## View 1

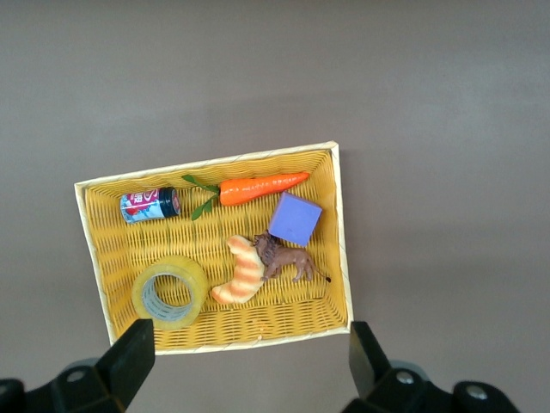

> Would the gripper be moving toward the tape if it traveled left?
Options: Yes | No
Yes
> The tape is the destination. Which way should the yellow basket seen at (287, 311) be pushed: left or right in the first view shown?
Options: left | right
left
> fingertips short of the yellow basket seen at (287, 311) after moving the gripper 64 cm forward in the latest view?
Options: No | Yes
No
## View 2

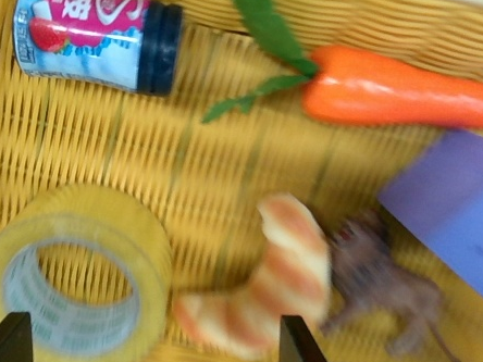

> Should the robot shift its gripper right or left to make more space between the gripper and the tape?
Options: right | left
right
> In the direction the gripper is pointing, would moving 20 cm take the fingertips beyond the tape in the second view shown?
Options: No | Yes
Yes
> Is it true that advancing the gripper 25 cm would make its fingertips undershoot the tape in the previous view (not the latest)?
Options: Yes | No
Yes
